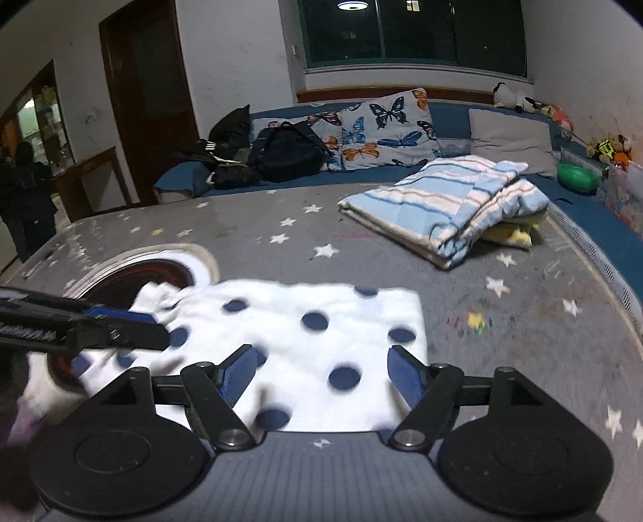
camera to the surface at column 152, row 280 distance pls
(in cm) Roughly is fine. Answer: It's about 35 cm away.
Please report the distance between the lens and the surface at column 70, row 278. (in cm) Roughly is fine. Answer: Looks like 38 cm.
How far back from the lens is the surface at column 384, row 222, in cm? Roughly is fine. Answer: 34 cm or so.
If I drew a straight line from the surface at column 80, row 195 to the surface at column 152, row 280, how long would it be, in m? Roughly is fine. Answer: Just about 3.07 m.
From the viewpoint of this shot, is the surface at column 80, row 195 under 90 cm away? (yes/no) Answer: no
